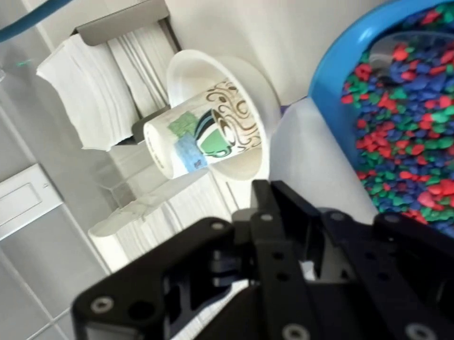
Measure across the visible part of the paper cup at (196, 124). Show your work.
Real size ≈ 6.5 cm
Edge pixels: (184, 102), (216, 162)
Size in pixels = √((216 - 184)² + (162 - 102)²) = 68 px
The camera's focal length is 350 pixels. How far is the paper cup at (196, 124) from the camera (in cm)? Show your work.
Distance from the camera = focal length × real size / size in pixels = 350 × 6.5 / 68 = 33.5 cm
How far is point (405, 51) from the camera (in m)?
0.192
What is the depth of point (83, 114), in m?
0.439
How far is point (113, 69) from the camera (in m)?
0.384
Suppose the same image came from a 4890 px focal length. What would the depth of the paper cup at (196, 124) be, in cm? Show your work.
Distance from the camera = focal length × real size / size in pixels = 4890 × 6.5 / 68 = 467.4 cm
